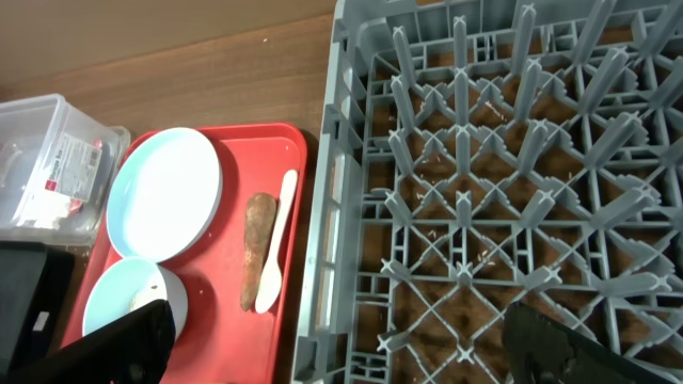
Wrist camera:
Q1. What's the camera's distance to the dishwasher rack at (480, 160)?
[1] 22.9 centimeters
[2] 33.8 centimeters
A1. 2

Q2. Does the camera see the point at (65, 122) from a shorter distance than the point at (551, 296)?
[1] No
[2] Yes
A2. 1

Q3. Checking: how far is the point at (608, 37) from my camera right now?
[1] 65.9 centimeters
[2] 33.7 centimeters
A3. 2

